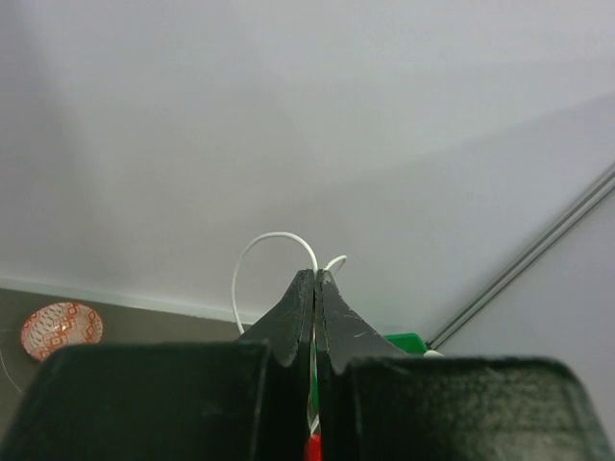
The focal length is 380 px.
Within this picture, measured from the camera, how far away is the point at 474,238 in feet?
2.88

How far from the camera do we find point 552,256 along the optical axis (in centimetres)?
88.3

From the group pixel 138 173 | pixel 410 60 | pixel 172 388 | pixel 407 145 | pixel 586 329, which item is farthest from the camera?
pixel 586 329

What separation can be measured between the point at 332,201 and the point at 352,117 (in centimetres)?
17.2

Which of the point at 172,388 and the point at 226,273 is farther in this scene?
the point at 226,273

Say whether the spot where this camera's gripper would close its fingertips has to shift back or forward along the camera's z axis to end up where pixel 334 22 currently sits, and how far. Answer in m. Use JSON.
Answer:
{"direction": "forward", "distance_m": 0.381}

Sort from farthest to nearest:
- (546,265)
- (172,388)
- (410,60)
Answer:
(546,265)
(410,60)
(172,388)

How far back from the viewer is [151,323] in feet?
2.55

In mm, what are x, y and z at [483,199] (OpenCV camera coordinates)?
(367, -68, 800)

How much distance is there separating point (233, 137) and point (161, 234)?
0.822 feet

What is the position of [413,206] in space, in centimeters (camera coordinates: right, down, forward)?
(21.0, -5.2, 77.9)

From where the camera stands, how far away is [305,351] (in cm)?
7.4

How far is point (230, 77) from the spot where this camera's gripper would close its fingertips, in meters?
0.49

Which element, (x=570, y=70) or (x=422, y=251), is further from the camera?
(x=422, y=251)

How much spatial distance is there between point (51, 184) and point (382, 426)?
2.426 ft

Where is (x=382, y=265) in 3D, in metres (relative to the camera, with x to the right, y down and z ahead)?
(0.166, 0.081, 0.886)

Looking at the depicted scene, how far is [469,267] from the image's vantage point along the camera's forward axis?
37.25 inches

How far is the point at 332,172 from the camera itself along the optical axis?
0.69 meters

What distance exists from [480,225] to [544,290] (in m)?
0.23

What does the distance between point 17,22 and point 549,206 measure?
1007mm

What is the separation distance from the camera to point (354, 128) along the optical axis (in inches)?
25.28

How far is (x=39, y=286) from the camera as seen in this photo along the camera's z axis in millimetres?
738

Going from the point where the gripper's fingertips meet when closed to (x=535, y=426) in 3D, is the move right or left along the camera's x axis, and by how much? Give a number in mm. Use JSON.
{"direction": "right", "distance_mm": 17}

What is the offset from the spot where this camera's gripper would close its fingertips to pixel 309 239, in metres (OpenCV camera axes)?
(-0.006, -0.001, 0.644)

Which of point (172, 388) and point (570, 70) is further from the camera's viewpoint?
point (570, 70)

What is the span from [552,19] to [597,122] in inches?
10.02

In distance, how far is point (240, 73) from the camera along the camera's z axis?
0.55 meters
